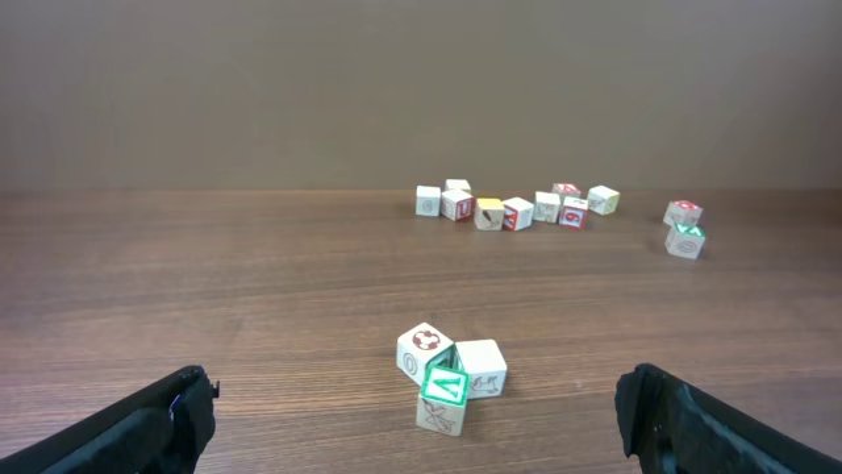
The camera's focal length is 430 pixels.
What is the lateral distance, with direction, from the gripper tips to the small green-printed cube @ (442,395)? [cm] 1.4 centimeters to the right to line up with the small green-printed cube @ (442,395).
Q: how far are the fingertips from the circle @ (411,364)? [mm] The fingertips are 228 millimeters from the circle @ (411,364).
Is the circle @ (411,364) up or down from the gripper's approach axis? In the gripper's frame, the vertical direction toward the circle @ (411,364) is down.
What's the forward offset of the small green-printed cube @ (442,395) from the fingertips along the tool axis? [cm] Looks like 13.1 centimeters.
